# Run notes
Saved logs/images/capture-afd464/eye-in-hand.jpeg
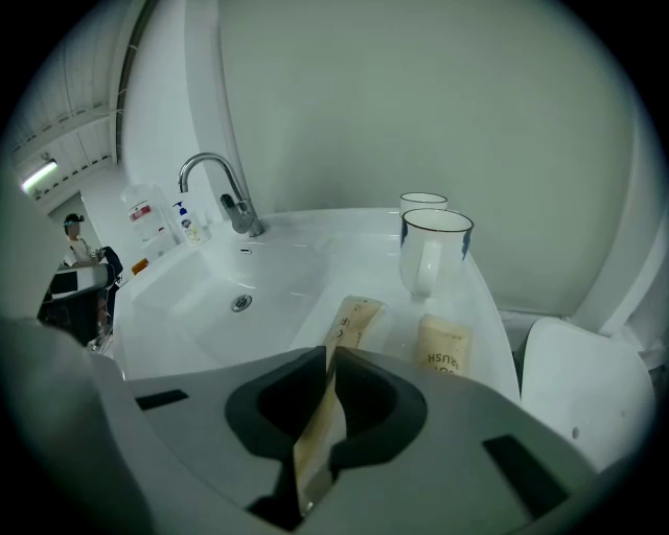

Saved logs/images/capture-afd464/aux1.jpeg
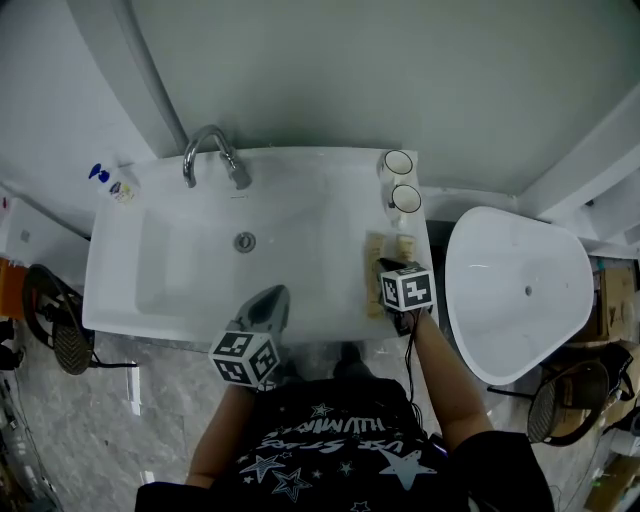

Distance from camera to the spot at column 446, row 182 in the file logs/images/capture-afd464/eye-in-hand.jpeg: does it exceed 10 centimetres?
yes
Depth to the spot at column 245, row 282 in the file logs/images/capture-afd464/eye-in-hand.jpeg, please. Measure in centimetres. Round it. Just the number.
47
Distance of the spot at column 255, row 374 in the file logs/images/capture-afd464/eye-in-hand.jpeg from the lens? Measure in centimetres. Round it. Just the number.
7
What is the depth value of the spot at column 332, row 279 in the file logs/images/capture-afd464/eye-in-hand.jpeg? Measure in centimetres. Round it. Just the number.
26
